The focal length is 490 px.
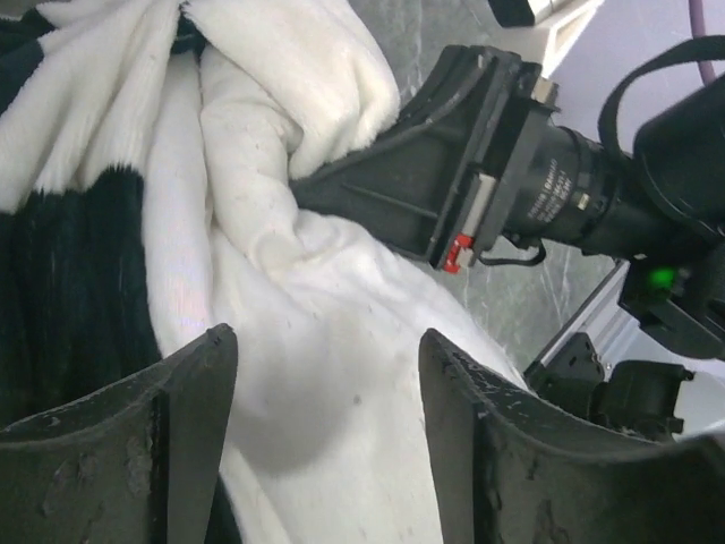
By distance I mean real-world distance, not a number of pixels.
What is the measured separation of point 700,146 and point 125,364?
9.49 inches

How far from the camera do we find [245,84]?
0.203m

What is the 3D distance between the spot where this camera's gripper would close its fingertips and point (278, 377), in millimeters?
34

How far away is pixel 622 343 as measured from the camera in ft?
2.094

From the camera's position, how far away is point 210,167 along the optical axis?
0.643 ft

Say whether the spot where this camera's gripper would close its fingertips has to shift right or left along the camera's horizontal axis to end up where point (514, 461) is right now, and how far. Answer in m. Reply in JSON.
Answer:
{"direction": "right", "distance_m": 0.030}

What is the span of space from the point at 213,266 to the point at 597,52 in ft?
1.961

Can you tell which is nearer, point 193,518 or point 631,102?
point 193,518

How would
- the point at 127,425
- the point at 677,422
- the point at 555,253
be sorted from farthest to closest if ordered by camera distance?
the point at 555,253
the point at 677,422
the point at 127,425

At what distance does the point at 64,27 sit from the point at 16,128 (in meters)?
0.065

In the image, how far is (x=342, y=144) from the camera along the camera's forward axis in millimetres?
216

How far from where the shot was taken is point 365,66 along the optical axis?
0.209 metres

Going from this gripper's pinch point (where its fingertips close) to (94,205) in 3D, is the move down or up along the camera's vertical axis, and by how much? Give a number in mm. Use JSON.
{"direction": "up", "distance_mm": 41}

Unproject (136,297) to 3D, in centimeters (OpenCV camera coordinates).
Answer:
(-7.7, 0.9, 16.3)

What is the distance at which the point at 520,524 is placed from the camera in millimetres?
62

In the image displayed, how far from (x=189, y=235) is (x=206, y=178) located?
0.031 m

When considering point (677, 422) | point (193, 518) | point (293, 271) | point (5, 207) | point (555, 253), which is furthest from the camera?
point (555, 253)

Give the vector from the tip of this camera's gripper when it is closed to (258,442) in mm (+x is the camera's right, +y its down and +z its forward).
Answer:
(-24, 38, 11)

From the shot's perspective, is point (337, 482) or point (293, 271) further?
point (293, 271)

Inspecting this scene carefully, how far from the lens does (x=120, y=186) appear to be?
0.548 ft

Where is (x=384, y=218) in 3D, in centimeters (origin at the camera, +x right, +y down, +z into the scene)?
(1.0, -2.6, 23.5)

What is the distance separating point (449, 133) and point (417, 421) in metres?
0.126

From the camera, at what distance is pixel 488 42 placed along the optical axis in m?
0.564

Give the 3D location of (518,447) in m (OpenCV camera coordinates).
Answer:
(0.020, 0.023, 0.064)

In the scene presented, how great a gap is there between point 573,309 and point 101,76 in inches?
22.05

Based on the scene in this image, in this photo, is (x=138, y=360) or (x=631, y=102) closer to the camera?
(x=138, y=360)

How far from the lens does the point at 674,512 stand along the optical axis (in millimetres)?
38
